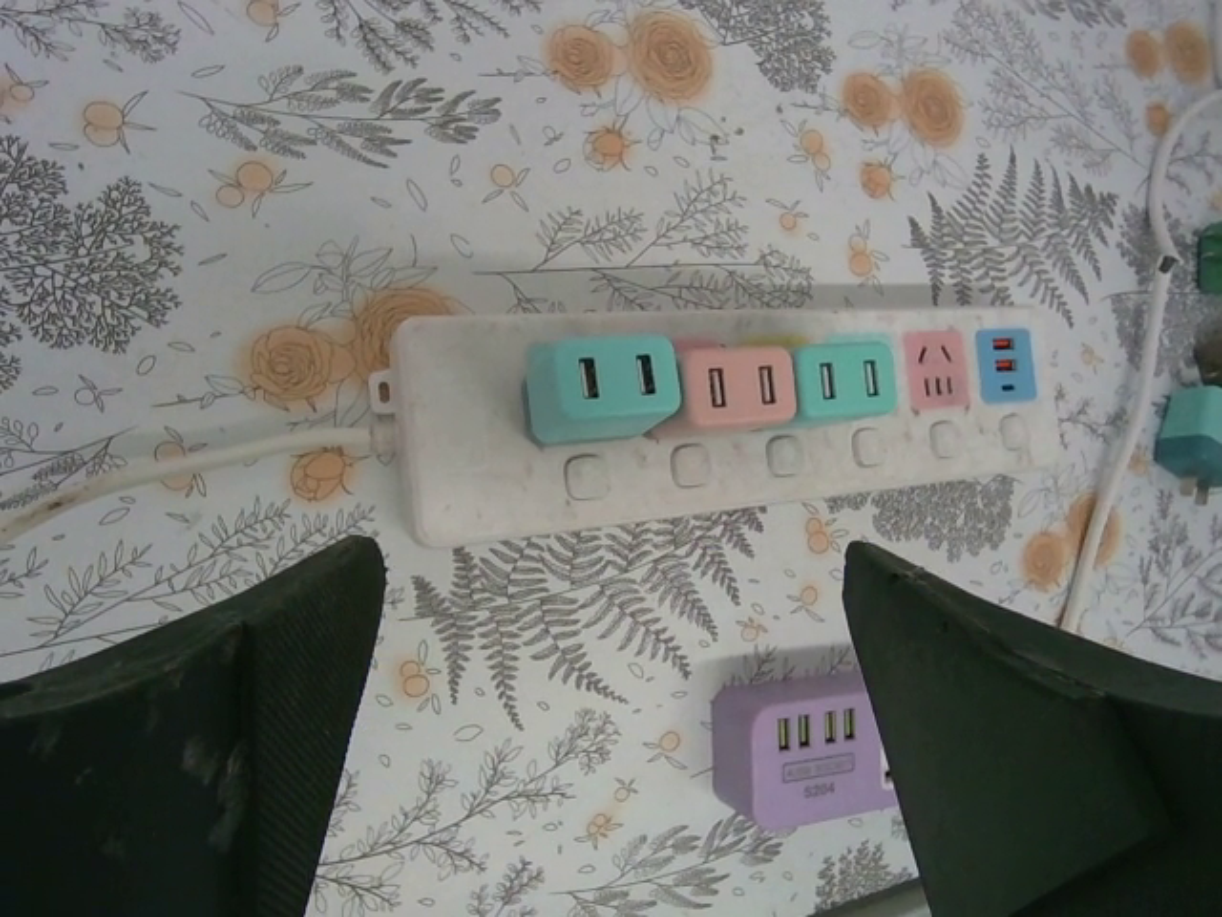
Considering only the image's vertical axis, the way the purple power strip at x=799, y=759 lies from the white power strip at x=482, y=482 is down.
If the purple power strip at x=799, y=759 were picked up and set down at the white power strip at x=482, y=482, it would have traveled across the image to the left.
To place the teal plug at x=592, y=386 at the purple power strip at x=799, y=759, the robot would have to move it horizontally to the right in the image.
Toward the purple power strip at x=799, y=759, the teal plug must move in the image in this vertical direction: down.
